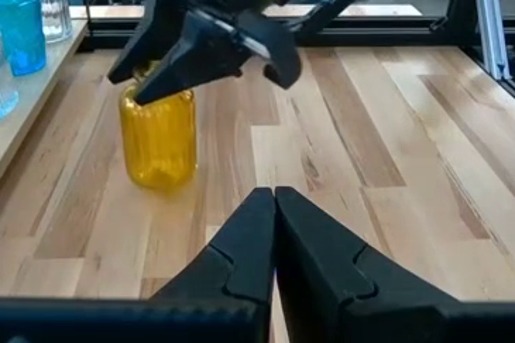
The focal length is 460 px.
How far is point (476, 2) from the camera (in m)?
0.618
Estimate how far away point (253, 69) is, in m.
0.597
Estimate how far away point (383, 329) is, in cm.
4.8
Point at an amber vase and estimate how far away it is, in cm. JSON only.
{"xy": [158, 136], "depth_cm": 36.6}
